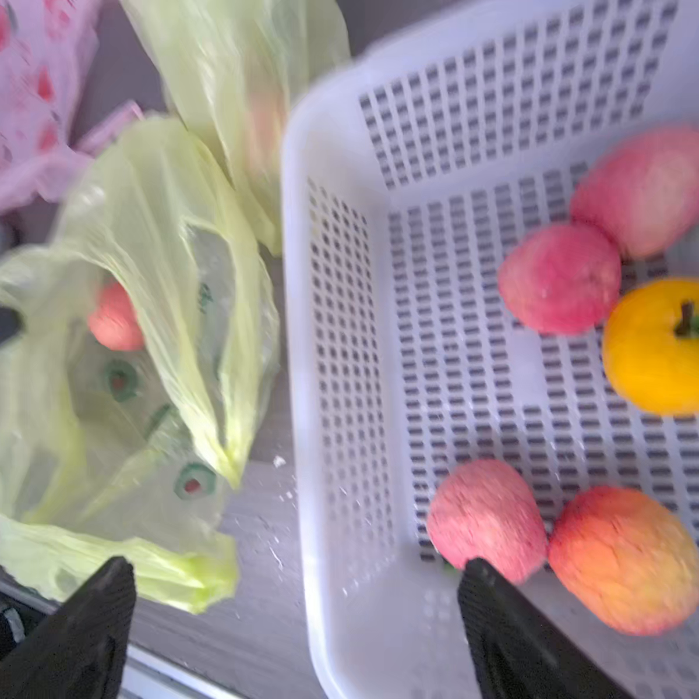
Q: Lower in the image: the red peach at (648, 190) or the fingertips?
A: In the image, the fingertips appear lower than the red peach at (648, 190).
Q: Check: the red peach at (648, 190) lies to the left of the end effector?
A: no
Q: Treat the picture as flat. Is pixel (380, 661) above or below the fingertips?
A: Pixel (380, 661) appears below the fingertips in the picture.
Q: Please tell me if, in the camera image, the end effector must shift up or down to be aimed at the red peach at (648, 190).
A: Up.
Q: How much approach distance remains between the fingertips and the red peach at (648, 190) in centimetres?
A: Close to 15.6 cm.
